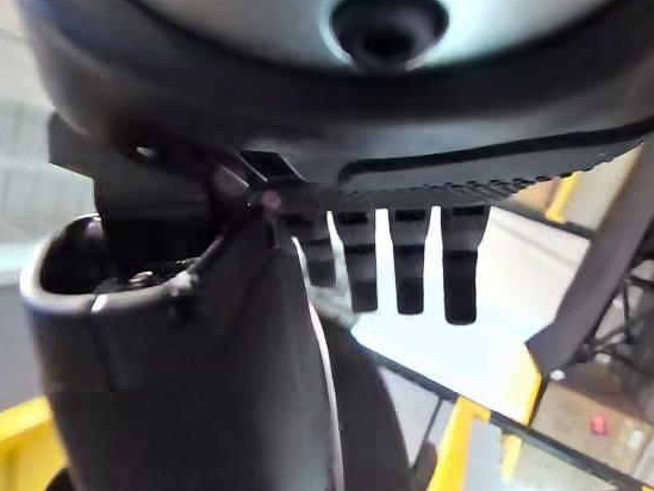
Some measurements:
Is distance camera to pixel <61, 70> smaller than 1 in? No.
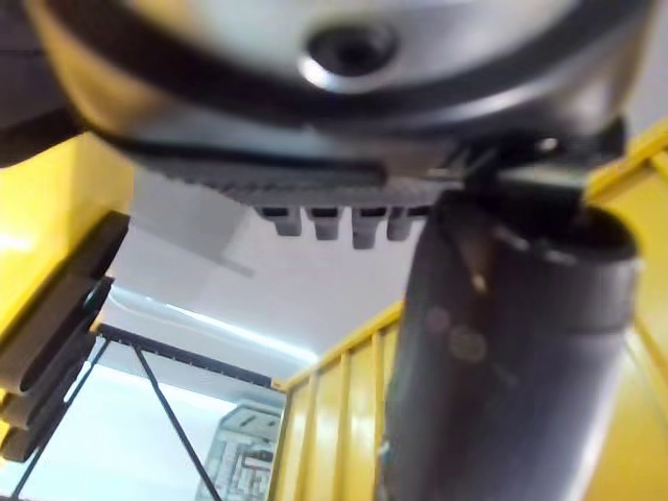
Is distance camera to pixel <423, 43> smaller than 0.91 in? No.
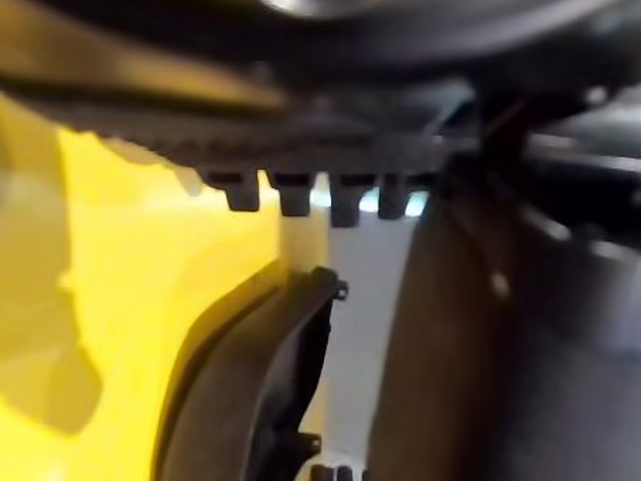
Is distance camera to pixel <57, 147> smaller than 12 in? Yes.
